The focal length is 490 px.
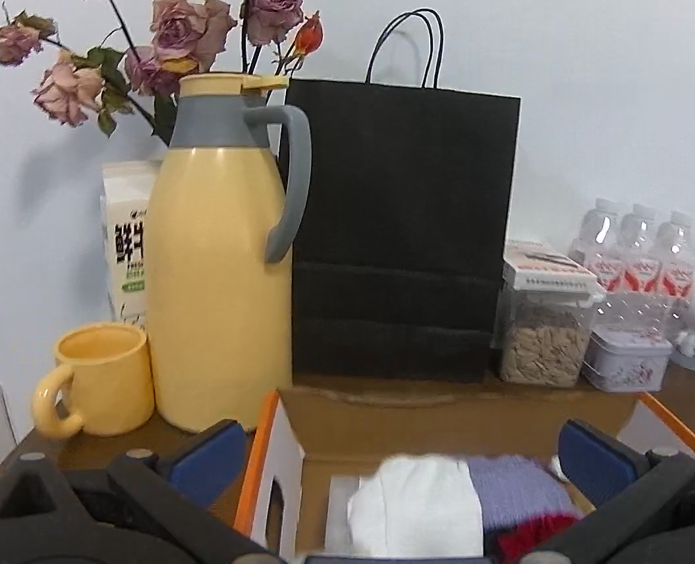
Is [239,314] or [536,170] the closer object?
[239,314]

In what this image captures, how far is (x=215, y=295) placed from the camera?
397 mm

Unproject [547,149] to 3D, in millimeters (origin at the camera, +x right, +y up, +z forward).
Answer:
(261, 179, 599)

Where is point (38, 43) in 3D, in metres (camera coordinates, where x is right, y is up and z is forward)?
(-0.366, 0.275, 0.438)

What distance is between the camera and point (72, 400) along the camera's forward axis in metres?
0.39

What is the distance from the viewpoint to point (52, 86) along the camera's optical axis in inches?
14.82

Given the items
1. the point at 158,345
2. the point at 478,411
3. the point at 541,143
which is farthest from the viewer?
the point at 541,143

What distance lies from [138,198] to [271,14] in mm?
224

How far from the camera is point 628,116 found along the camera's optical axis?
0.57 meters

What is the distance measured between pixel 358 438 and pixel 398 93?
350 millimetres

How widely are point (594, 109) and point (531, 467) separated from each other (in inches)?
19.12

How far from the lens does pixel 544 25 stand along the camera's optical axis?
55.3cm

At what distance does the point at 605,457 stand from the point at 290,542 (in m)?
0.25

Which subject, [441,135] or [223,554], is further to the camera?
[441,135]

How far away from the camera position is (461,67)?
0.58 meters

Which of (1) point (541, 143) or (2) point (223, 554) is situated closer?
(2) point (223, 554)

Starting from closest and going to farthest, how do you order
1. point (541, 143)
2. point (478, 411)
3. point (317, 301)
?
point (478, 411)
point (317, 301)
point (541, 143)

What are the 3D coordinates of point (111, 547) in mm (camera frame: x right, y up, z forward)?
(-36, -38, 59)

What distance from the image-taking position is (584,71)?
0.56 metres

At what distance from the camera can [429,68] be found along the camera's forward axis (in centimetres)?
58.1

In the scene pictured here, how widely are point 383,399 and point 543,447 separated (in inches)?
6.14

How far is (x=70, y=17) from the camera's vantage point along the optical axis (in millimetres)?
578

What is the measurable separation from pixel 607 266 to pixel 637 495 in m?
0.60
